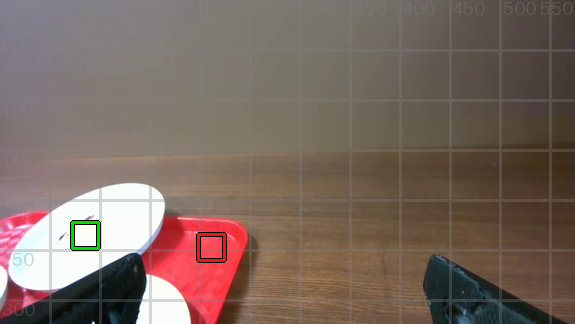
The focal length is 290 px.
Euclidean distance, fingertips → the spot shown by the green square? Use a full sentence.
The gap from the gripper tips to the spot shown by the green square is around 42.1 centimeters.
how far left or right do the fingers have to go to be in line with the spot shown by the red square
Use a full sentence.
Lining my fingers up with the spot shown by the red square takes a sideways move of 9.4 centimeters left.
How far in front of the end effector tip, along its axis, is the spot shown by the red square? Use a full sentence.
The forward offset of the spot shown by the red square from the gripper's fingertips along the gripper's axis is 21.7 centimeters.
